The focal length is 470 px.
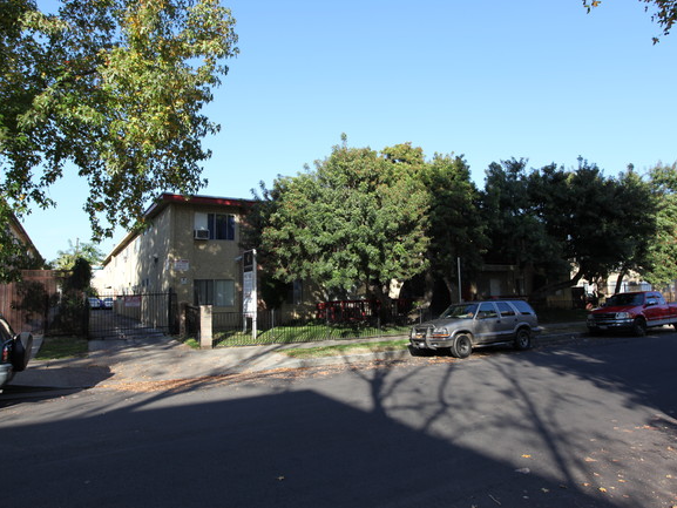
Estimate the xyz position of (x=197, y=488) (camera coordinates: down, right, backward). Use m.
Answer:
(2.22, -1.33, -4.42)

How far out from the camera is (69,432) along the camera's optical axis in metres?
6.61

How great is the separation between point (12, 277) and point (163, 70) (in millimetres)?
7209

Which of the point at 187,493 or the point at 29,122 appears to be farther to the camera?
the point at 29,122

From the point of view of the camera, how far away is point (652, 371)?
10.4 meters

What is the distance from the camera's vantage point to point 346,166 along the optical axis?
17.6 metres

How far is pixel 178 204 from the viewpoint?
21.4 m

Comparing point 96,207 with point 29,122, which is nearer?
point 29,122

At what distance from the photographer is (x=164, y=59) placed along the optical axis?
1333 centimetres

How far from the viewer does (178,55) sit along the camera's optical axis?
45.8ft

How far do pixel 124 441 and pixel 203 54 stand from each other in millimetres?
11807

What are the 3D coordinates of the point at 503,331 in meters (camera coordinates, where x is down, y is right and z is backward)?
(2.42, 5.18, -14.61)

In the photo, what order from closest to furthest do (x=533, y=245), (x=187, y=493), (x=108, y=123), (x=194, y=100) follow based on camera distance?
1. (x=187, y=493)
2. (x=108, y=123)
3. (x=194, y=100)
4. (x=533, y=245)

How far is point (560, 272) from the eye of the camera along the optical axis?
77.1 ft

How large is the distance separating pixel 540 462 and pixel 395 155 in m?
28.9

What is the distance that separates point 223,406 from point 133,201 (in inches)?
366

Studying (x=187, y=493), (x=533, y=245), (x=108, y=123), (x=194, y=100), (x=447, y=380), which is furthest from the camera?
(x=533, y=245)

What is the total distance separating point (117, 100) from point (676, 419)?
13593 mm

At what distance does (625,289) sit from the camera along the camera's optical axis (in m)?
39.2

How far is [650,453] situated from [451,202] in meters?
14.5

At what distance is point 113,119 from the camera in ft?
40.8

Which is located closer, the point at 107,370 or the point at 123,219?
the point at 107,370

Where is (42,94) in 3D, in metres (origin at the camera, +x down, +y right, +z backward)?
(-3.88, -7.18, -11.34)
